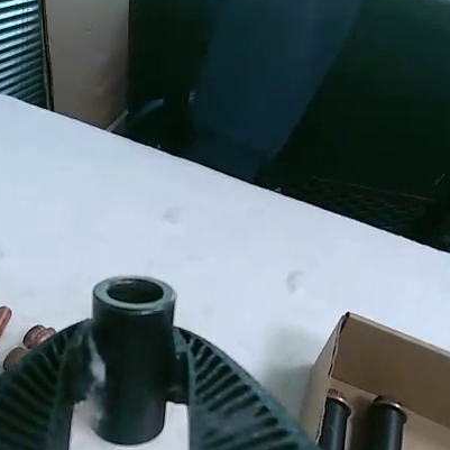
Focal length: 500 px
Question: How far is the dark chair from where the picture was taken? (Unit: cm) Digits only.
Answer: 65.0

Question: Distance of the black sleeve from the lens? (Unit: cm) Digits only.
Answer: 11.9

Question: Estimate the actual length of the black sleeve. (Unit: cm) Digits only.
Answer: 4.3

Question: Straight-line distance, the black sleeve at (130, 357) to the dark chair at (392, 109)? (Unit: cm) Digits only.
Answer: 65.0

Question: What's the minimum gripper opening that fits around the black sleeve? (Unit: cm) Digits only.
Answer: 1.8

